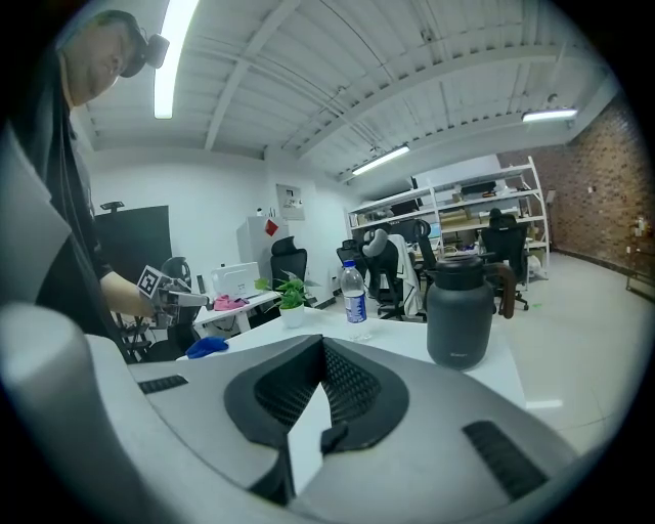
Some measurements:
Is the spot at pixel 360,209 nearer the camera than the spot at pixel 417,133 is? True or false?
False
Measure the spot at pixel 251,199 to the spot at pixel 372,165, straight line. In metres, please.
Approx. 2.16 meters
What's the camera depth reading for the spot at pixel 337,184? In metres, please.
Approx. 3.51 meters
